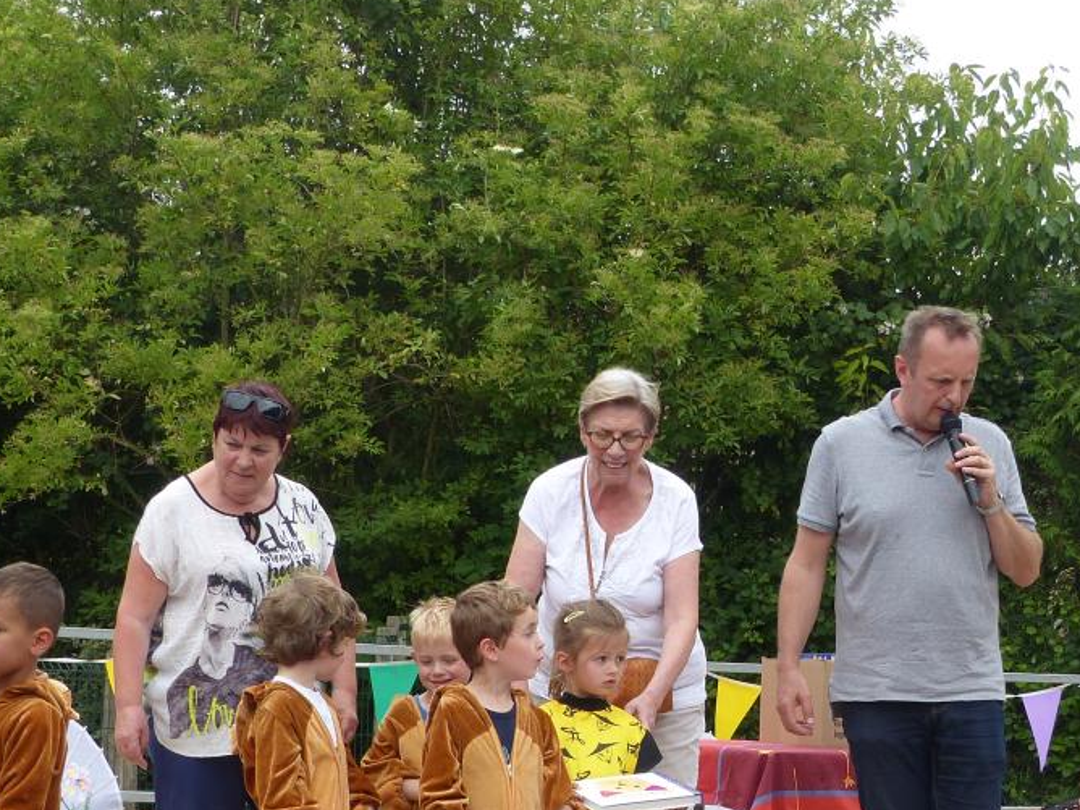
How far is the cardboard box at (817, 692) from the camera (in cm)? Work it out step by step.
Edge pixels: (804, 655), (804, 748)
Physical size ≈ 30.5 cm
Size in pixels = 748 - 655 = 93 px
Focal length ≈ 2280 px
Distance = focal length * physical size / size in pixels = 2280 * 30.5 / 93 = 747.7 cm
